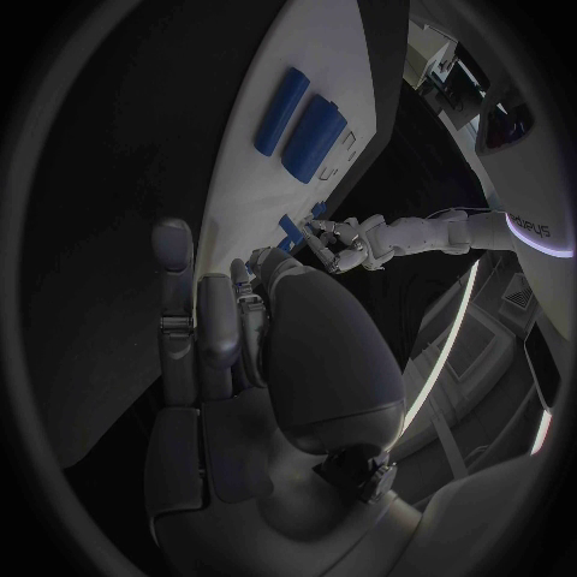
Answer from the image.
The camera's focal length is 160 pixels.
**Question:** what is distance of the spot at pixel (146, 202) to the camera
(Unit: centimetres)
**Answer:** That's 6.1 centimetres.

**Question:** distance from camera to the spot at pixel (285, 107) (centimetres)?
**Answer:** I'd say 6.9 centimetres.

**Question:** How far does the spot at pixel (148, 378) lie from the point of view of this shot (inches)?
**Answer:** Around 8.5 inches.

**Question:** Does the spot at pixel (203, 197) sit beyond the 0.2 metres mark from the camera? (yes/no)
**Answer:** No.

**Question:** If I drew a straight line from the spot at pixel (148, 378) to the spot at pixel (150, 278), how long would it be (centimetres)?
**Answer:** approx 23.0 centimetres

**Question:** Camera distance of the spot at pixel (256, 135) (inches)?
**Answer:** Estimated at 3.3 inches.

